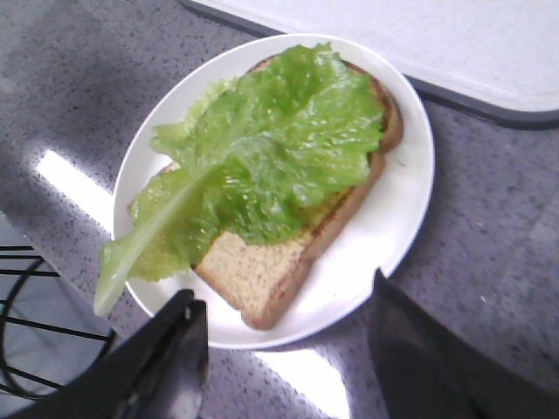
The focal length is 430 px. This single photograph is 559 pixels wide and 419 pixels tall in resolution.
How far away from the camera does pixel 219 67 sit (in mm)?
276

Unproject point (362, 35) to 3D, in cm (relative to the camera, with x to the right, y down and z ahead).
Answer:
(5.2, -9.9, 26.2)

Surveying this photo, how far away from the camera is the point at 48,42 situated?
39.1 centimetres

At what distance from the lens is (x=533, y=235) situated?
19.3cm

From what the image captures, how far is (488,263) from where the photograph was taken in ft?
0.64

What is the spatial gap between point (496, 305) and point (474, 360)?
0.423ft

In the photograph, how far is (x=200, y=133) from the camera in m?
0.24

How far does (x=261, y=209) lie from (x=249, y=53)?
0.12 meters

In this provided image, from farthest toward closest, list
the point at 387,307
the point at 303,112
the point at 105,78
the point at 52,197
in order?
the point at 105,78 → the point at 52,197 → the point at 303,112 → the point at 387,307

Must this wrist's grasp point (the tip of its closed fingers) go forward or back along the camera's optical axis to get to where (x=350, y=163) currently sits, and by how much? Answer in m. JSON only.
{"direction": "forward", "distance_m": 0.074}

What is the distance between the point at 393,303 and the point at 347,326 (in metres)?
0.11

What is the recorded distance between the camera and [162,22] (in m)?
0.34

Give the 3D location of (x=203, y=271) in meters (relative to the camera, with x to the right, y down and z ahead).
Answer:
(-0.037, 0.037, 0.222)

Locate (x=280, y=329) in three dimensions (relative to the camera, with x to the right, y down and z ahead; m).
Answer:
(0.002, 0.061, 0.203)

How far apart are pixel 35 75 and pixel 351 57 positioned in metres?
0.29

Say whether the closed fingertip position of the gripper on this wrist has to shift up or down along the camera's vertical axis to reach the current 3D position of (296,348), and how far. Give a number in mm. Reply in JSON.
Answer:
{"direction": "down", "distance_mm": 41}

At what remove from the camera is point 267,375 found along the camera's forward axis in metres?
0.21

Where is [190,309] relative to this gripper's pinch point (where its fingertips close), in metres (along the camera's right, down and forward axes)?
(-0.023, -0.006, -0.017)

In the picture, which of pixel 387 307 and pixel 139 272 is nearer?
pixel 387 307

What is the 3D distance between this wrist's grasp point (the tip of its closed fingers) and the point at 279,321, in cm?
9.6

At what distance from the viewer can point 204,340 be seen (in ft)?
0.37

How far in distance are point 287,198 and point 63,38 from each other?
307mm

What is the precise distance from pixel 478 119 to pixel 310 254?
111 millimetres

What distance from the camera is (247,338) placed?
206mm

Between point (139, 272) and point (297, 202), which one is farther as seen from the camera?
point (139, 272)

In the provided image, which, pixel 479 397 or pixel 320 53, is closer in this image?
pixel 479 397

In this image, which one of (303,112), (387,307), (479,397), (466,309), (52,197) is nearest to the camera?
(479,397)
